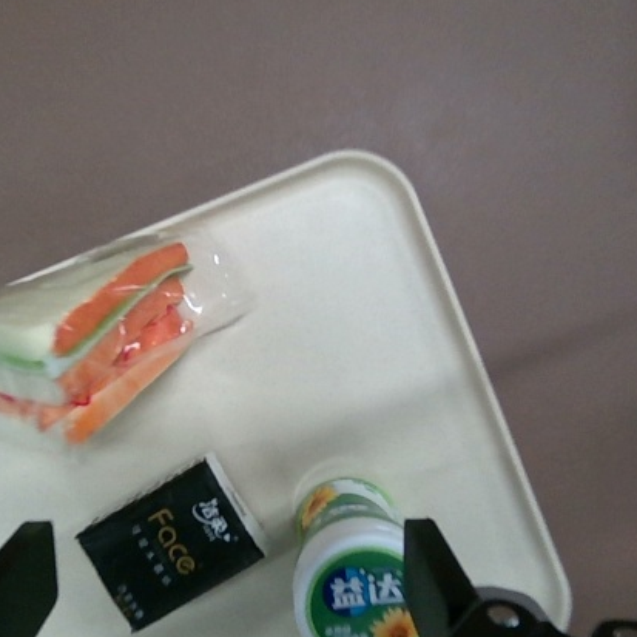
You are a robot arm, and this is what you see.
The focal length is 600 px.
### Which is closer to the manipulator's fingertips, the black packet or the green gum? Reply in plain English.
The closer one is the green gum.

